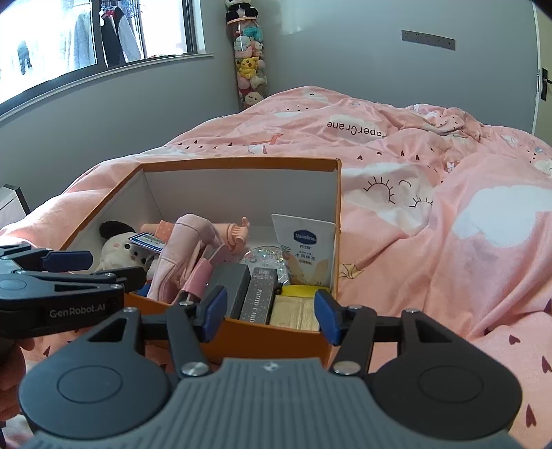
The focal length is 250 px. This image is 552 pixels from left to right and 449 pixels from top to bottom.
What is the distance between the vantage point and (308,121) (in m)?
0.711

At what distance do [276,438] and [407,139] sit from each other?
69.8 cm

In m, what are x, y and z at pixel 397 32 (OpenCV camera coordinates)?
(0.971, -1.517, 1.347)

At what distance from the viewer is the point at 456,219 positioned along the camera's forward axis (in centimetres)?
25.1

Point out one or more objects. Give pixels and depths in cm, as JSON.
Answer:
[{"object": "pink quilt", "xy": [431, 193], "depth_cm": 39.1}, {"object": "glitter globe", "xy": [265, 259], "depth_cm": 32.6}, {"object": "dark photo card box", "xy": [260, 294], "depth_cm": 22.8}, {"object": "gold bar", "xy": [295, 313], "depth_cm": 21.3}]

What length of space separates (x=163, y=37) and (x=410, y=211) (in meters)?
2.316

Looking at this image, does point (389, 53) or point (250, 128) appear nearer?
point (250, 128)

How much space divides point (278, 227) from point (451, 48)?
214.5cm

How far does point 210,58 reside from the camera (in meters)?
1.754

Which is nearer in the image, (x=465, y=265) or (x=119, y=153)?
(x=465, y=265)

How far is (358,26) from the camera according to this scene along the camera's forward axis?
1465 millimetres

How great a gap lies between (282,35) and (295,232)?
7.682ft

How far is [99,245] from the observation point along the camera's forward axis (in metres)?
0.284

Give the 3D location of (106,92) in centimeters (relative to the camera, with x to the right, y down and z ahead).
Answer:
(-97.0, -82.0, 112.2)

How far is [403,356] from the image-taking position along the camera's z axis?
0.056 meters

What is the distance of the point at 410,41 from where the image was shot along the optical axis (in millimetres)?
1345

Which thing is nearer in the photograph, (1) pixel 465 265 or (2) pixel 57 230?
(1) pixel 465 265

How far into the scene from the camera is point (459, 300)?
19.9cm
